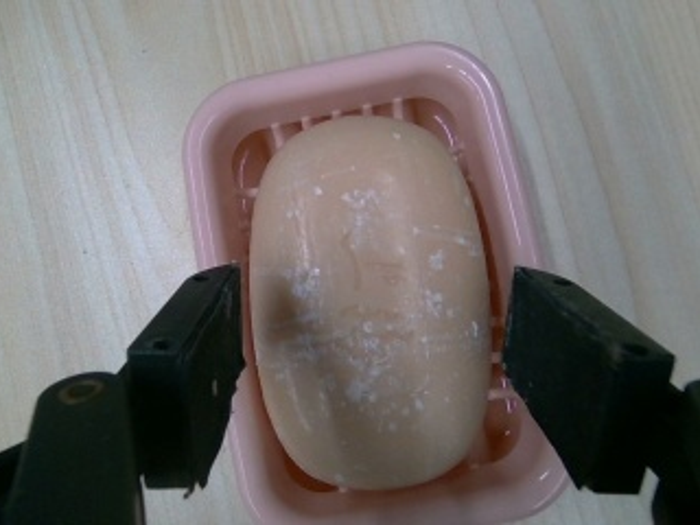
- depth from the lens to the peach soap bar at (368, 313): 103 millimetres.
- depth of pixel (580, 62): 154 millimetres.
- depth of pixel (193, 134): 119 millimetres.
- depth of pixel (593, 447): 72 millimetres.
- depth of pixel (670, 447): 66 millimetres.
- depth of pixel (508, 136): 118 millimetres.
